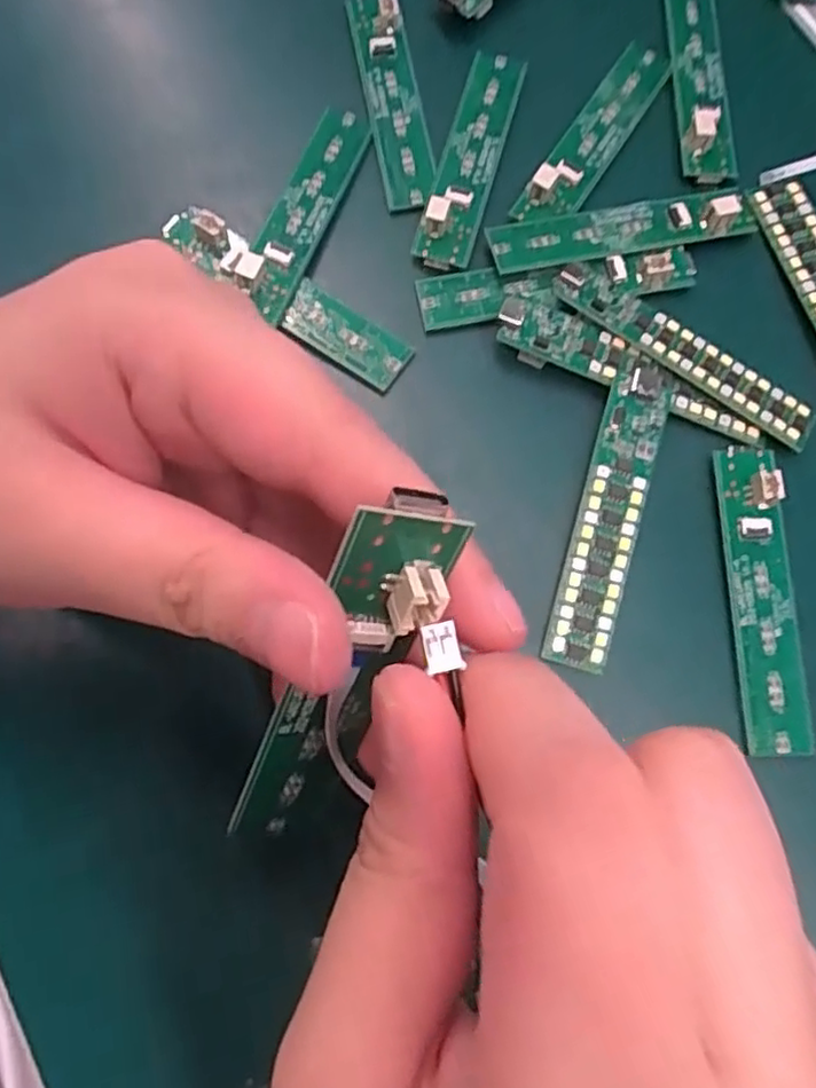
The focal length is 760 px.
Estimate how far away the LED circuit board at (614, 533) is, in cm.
20.6
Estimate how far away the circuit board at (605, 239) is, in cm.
22.7
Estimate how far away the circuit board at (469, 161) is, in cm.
23.4
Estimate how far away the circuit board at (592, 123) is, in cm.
23.9
